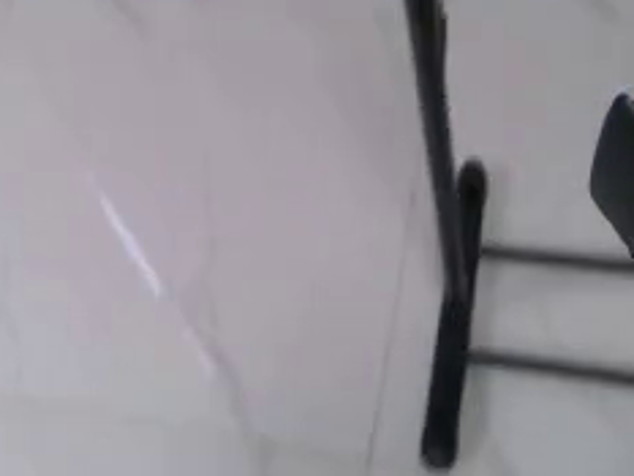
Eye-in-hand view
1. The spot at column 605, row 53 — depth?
roughly 1.29 metres
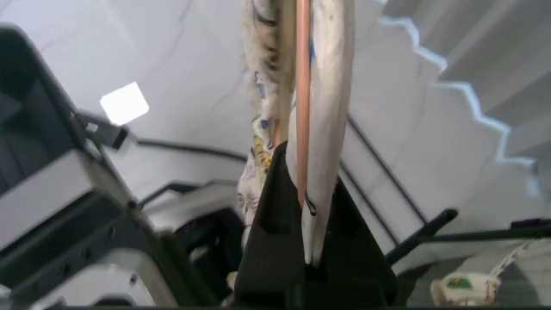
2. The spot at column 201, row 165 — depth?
roughly 1.08 metres
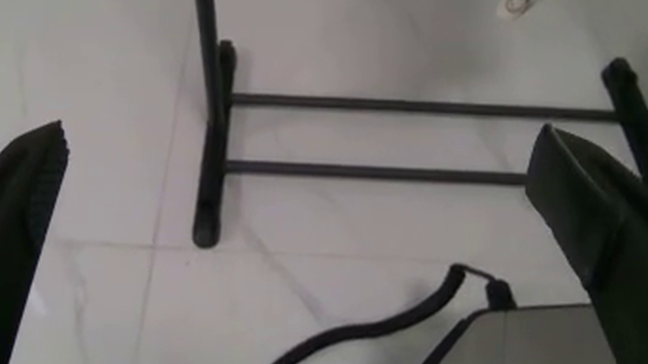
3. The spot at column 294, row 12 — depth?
roughly 1.19 metres
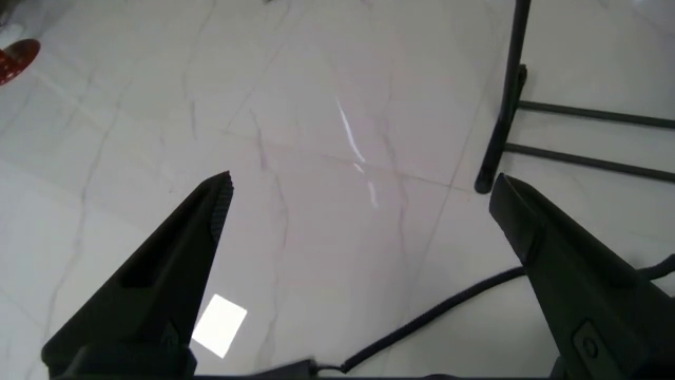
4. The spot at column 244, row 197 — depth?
roughly 1.03 metres
